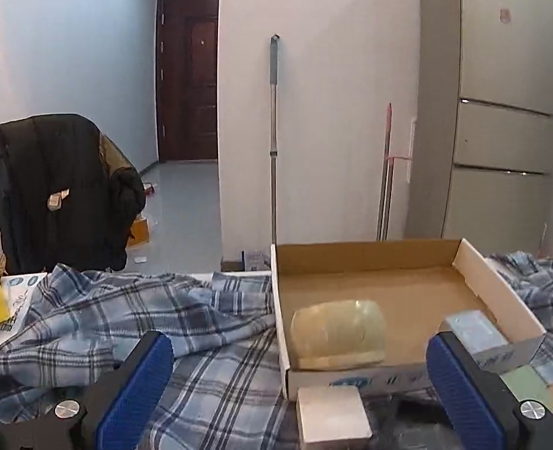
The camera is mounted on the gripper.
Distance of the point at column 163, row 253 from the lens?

Around 2.080 meters

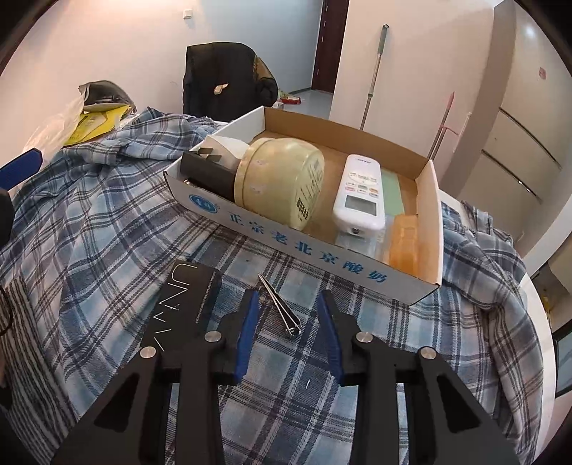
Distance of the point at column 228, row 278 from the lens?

Around 0.155 meters

